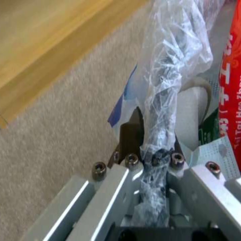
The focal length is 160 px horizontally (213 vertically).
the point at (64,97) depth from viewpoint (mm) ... 467
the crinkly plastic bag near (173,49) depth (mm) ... 117
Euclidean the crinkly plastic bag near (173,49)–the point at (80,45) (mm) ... 426
